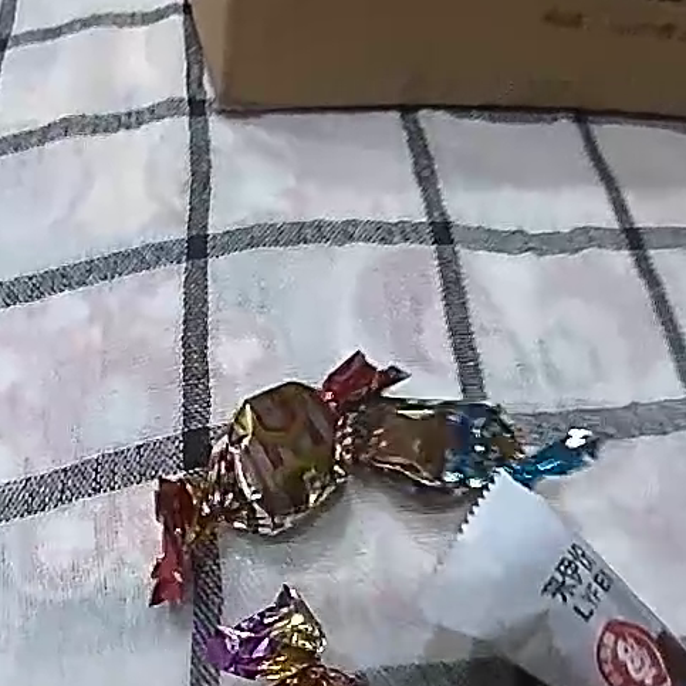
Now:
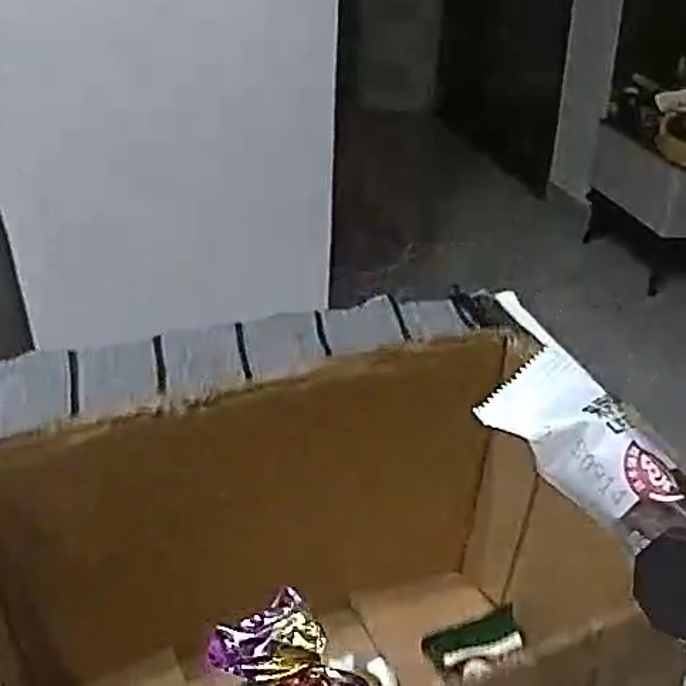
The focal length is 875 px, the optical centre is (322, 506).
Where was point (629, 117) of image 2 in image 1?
out of view
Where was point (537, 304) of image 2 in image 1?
out of view
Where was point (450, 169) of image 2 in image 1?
out of view
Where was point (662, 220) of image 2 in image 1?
out of view
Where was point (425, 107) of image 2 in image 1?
out of view
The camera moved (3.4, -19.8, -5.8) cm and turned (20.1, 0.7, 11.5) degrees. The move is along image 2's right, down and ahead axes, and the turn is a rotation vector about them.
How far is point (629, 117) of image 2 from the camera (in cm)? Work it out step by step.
Same point in image 1: out of view, so can't triangulate
Depth ≈ 216.8 cm
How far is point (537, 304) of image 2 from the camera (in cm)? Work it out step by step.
Same point in image 1: out of view, so can't triangulate
Depth ≈ 219.1 cm
